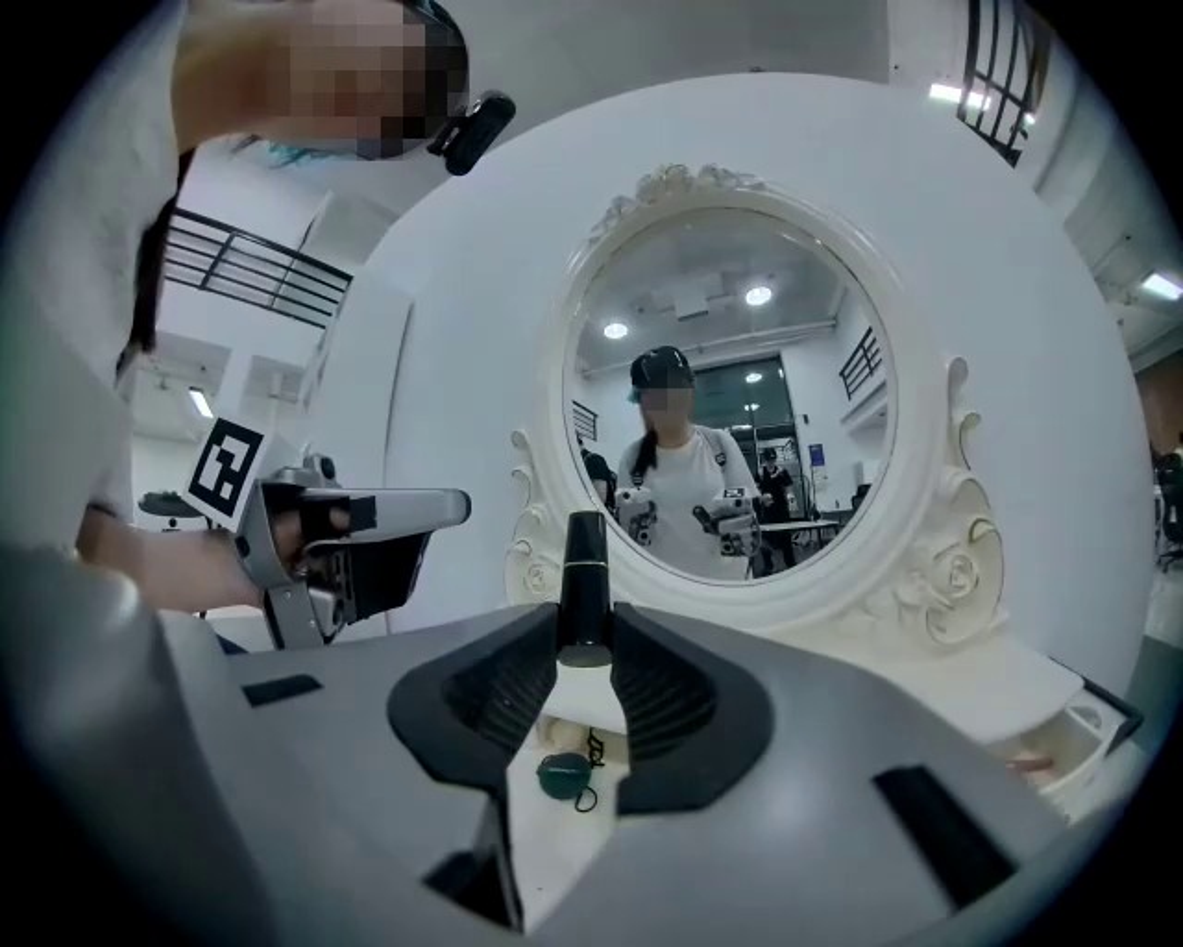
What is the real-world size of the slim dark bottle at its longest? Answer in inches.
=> 3
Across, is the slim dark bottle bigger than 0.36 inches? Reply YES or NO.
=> YES
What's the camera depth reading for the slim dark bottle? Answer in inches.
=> 5
